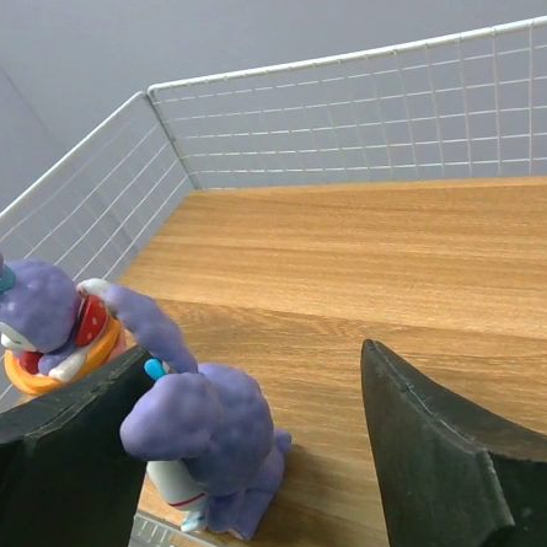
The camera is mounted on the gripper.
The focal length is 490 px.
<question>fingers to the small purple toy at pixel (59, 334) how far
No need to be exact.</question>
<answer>roughly 7 cm</answer>
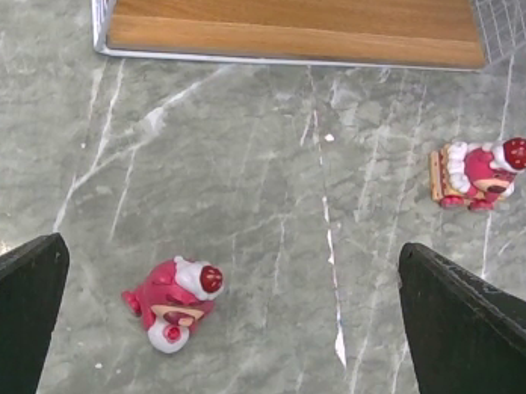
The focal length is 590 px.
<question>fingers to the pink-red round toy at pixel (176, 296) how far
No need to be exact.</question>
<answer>roughly 15 cm</answer>
